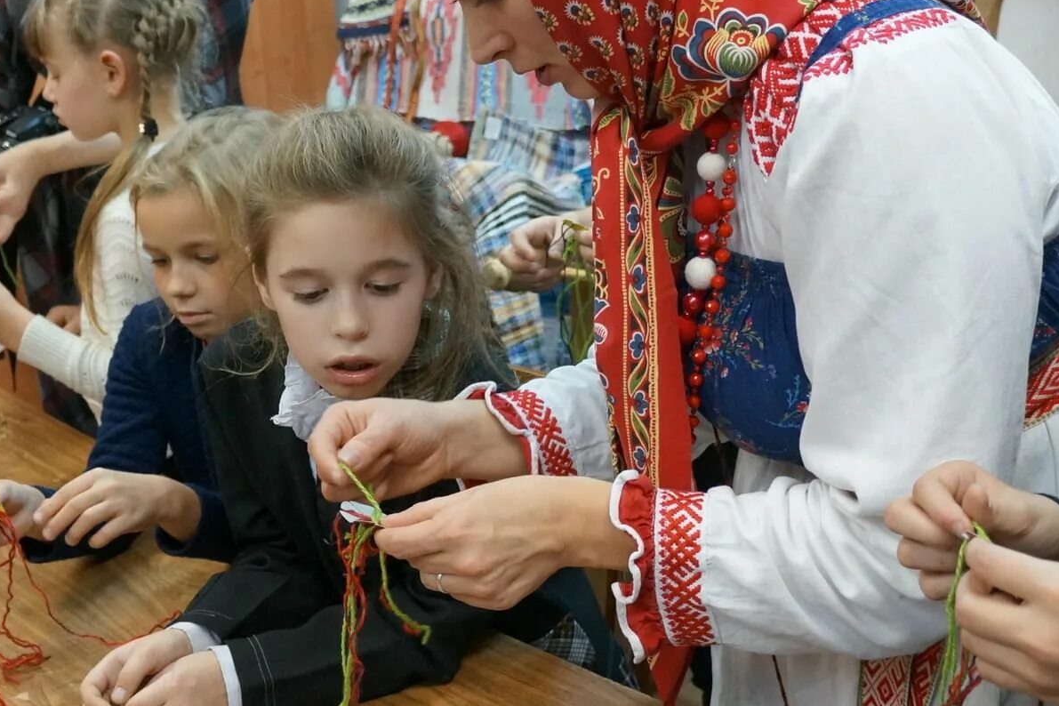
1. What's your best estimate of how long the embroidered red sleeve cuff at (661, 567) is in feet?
0.4 ft.
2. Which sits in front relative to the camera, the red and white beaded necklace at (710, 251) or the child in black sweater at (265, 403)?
The red and white beaded necklace.
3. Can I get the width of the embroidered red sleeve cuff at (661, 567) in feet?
0.2 ft.
